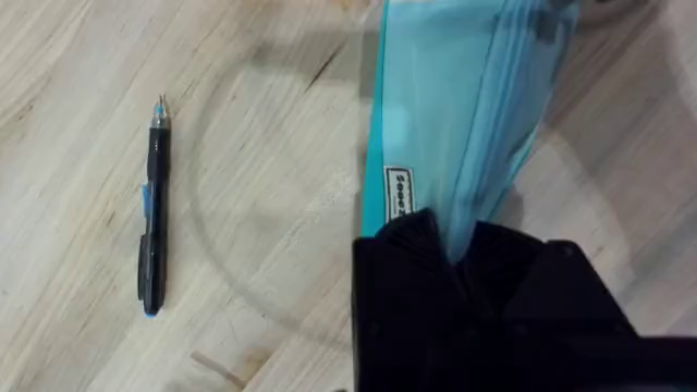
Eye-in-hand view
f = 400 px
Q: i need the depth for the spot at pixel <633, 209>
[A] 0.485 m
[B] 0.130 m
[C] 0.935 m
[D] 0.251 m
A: D
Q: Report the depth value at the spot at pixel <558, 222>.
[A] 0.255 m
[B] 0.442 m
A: A
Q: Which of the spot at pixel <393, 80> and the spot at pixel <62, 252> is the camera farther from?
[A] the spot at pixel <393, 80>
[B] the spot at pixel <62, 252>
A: B
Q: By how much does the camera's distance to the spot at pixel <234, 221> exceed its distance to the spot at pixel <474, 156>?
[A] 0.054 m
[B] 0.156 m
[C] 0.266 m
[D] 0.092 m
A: D
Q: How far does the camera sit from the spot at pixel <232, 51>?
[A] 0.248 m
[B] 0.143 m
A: A
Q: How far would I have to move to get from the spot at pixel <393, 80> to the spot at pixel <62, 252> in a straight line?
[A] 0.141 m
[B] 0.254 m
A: B
